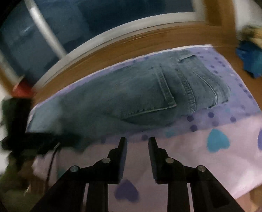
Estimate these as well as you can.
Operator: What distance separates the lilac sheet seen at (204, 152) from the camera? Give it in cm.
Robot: 10.9
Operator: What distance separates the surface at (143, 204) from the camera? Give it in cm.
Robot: 10.5
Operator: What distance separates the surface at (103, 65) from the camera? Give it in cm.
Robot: 42.6
